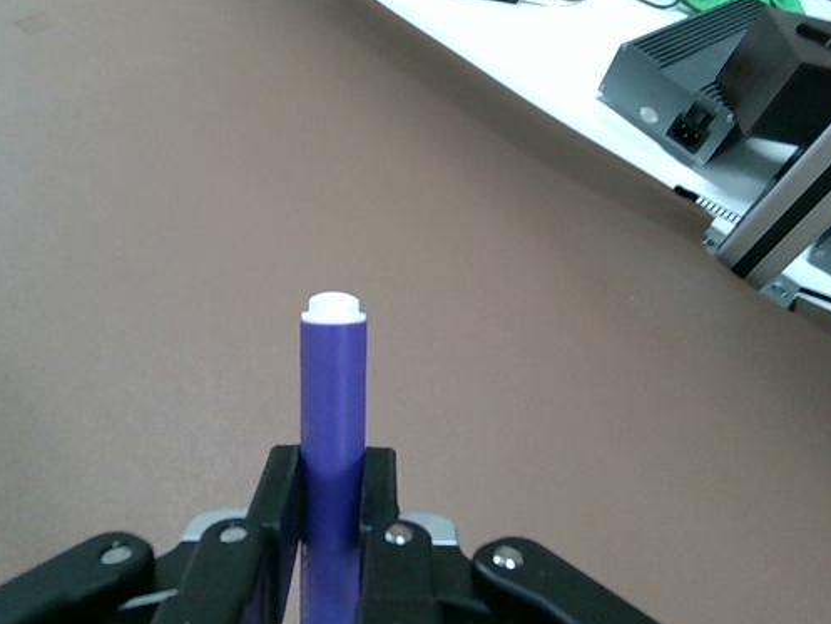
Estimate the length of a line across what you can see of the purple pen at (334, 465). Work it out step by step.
Actual size ≈ 1.3 cm
Endpoints: (305, 465), (361, 465)
Size in pixels = 361 − 305 = 56 px
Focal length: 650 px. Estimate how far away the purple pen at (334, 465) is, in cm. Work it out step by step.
Distance from the camera = focal length × actual size ÷ size in pixels = 650 × 1.3 ÷ 56 = 15.1 cm
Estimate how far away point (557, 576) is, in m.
0.10
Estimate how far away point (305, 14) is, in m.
0.58
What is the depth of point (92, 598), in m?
0.10
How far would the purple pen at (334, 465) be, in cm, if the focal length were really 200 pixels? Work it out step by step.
Distance from the camera = focal length × actual size ÷ size in pixels = 200 × 1.3 ÷ 56 = 4.6 cm
